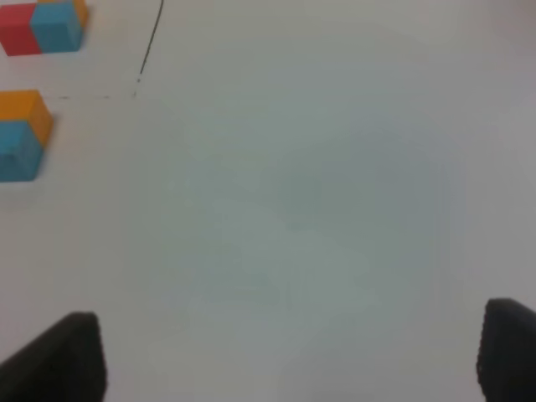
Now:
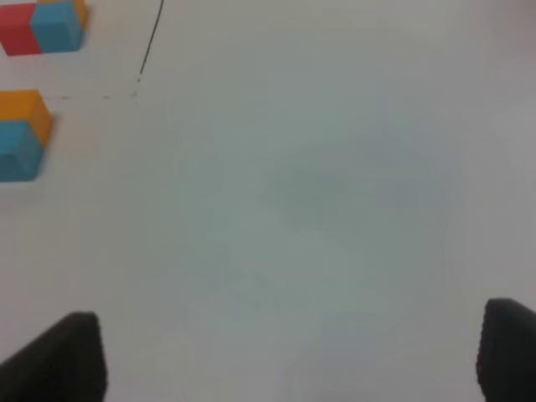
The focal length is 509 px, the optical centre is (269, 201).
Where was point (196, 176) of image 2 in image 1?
[196, 176]
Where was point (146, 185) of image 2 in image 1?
[145, 185]
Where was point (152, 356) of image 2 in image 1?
[152, 356]
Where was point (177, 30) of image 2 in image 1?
[178, 30]
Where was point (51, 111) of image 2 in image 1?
[51, 111]
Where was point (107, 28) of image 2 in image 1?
[107, 28]
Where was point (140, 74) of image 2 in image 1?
[140, 74]
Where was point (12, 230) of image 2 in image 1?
[12, 230]
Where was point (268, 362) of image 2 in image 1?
[267, 362]
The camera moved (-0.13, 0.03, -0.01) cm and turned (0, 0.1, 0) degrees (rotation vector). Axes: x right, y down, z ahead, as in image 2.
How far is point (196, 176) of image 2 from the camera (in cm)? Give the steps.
In image 1: (196, 176)
Lens distortion: small
Without the rotation = (196, 176) rotated by (0, -0.1, 0) degrees = (195, 176)
Disparity in x = 195 - 196 = -1 px, too small to triangulate
Depth by eye ≈ 42.1 cm
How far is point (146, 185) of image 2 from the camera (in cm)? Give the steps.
In image 1: (145, 185)
Lens distortion: small
Without the rotation = (145, 185) rotated by (0, -0.1, 0) degrees = (144, 185)
Disparity in x = 144 - 146 = -2 px, too small to triangulate
Depth by eye ≈ 41.5 cm
